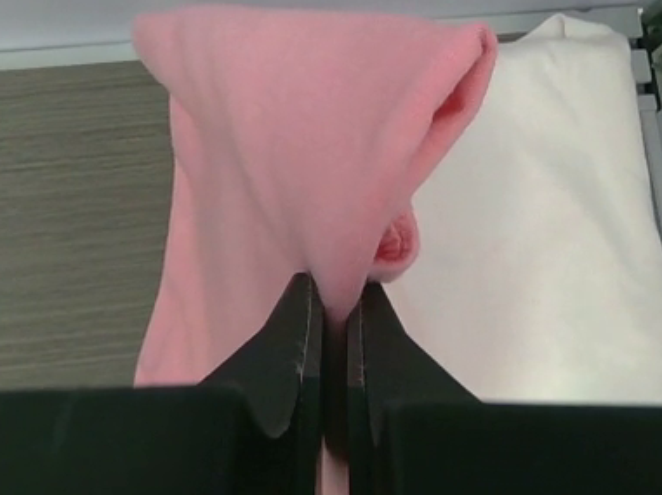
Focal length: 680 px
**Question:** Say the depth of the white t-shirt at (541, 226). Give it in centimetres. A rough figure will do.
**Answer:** Relative to the camera, the white t-shirt at (541, 226) sits at a depth of 34 cm.

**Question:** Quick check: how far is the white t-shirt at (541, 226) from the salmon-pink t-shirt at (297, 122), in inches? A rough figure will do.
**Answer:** A string stretched from the white t-shirt at (541, 226) to the salmon-pink t-shirt at (297, 122) would measure 10 in.

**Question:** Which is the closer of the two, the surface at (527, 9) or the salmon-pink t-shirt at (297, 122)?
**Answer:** Of the surface at (527, 9) and the salmon-pink t-shirt at (297, 122), the camera is closer to the salmon-pink t-shirt at (297, 122).

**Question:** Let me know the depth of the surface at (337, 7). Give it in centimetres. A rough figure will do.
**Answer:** Measured from the camera, the surface at (337, 7) is 38 cm away.

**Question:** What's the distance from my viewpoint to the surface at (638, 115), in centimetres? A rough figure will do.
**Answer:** From where the picture was taken, the surface at (638, 115) is about 36 cm away.

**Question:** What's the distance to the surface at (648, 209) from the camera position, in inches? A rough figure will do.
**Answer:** The surface at (648, 209) appears at a camera distance of 14 in.

